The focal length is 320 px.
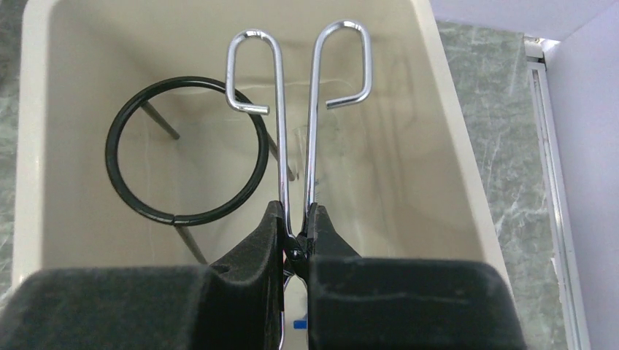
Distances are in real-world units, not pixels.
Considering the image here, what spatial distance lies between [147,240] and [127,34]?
0.133m

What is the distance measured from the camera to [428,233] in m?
0.201

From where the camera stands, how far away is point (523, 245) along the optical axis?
1.038 ft

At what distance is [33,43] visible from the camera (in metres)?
0.146

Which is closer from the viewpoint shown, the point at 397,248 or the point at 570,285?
the point at 397,248

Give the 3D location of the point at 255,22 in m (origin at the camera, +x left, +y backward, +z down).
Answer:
(0.038, -0.203, -0.097)

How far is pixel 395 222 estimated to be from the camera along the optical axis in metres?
0.247

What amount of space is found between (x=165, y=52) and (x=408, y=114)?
16.5cm

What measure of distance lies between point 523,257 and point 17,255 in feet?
1.246

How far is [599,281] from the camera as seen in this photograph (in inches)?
12.91

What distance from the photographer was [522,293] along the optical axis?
0.998ft

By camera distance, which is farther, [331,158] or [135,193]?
[331,158]

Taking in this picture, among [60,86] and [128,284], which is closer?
[128,284]

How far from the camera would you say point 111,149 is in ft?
0.515

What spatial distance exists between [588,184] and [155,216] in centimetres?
42.8

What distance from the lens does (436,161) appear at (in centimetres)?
18.2

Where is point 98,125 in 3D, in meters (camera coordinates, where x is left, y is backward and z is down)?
(0.121, -0.175, -0.027)

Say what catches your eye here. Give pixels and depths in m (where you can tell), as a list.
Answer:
- beige bin (438, 146): 0.179 m
- black wire ring stand (112, 162)
- metal tweezers (310, 109)
